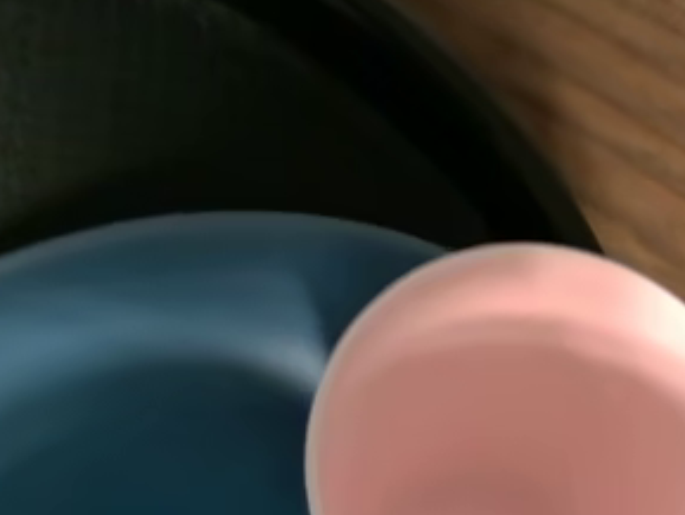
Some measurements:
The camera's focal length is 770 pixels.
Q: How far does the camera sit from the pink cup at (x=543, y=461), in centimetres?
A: Its depth is about 14.3 cm.
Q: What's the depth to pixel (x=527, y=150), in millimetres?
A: 186 mm.
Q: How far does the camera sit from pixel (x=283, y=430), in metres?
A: 0.172 m or so.
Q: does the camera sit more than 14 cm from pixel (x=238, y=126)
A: Yes.
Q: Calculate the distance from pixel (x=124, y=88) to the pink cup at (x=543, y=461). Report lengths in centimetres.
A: 12.0 cm or so.
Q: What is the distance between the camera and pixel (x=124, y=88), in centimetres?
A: Estimated at 18.1 cm.
